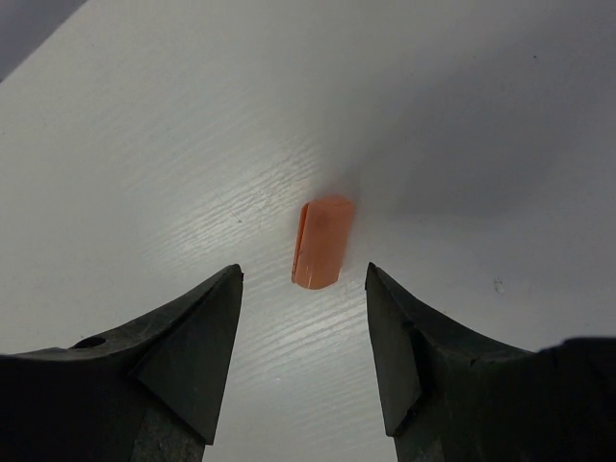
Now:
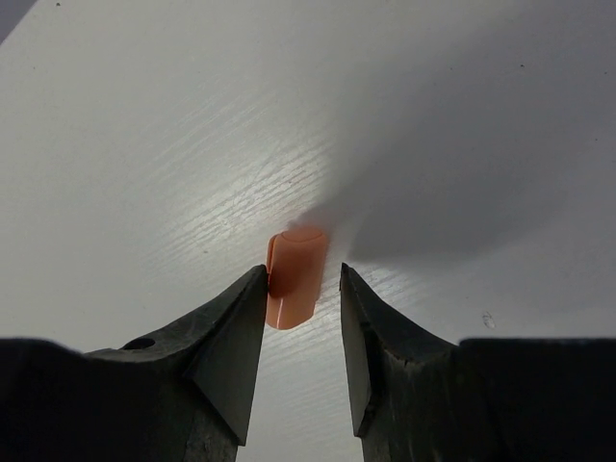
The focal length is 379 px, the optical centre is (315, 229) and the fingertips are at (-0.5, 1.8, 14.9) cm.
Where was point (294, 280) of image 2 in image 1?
[324, 244]
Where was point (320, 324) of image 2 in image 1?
[343, 292]
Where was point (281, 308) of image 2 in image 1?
[316, 266]
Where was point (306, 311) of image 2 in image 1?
[333, 274]
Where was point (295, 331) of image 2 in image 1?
[321, 293]
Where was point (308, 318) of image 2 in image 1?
[333, 282]
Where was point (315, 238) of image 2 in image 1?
[345, 204]
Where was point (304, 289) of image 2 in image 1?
[333, 252]
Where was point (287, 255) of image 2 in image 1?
[320, 219]
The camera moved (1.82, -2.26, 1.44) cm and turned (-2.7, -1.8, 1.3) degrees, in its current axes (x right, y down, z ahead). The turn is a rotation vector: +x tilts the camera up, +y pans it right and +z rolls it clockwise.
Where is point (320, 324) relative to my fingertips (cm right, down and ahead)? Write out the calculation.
Match in image 1: (343, 292)
Lens distortion: small
With the camera's turn undone = (343, 292) rotated by (2.7, 1.8, -1.3) degrees = (356, 273)
Shift in y = 273 - 324 = -51 px
Pixels from centre = 273 - 229 = 44 px
Depth = (focal length * move down - pixels from centre * move ahead) / shift = (379 * (-2.26) - 44 * 1.44) / (-51) = (-856.54 - 63.36) / (-51) = -919.9 / (-51) = 18.0 cm
Right of the camera = (x - centre x) * depth / focal length = (320 - 315) * 18.0 / 379 = 0.2 cm
Down from the camera = (y - centre y) * depth / focal length = (324 - 229) * 18.0 / 379 = 4.5 cm
Offset = (right, down, depth) - fingertips = (0.2, 4.5, 18.0) - (-0.5, 1.8, 14.9) = (0.7, 2.7, 3.1) cm
If I closed now, would that point be between the fingertips? no
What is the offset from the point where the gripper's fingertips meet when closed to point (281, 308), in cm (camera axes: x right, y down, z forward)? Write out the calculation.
Match in image 1: (316, 266)
Lens distortion: small
With the camera's turn undone = (316, 266) rotated by (2.7, 1.8, -1.3) degrees = (329, 248)
Shift in y = 248 - 308 = -60 px
Pixels from centre = 248 - 229 = 19 px
Depth = (focal length * move down - pixels from centre * move ahead) / shift = (379 * (-2.26) - 19 * 1.44) / (-60) = (-856.54 - 27.36) / (-60) = -883.9 / (-60) = 14.7 cm
Right of the camera = (x - centre x) * depth / focal length = (281 - 315) * 14.7 / 379 = -1.3 cm
Down from the camera = (y - centre y) * depth / focal length = (308 - 229) * 14.7 / 379 = 3.1 cm
Offset = (right, down, depth) - fingertips = (-1.3, 3.1, 14.7) - (-0.5, 1.8, 14.9) = (-0.8, 1.3, -0.2) cm
If I closed now, would that point be between the fingertips? yes
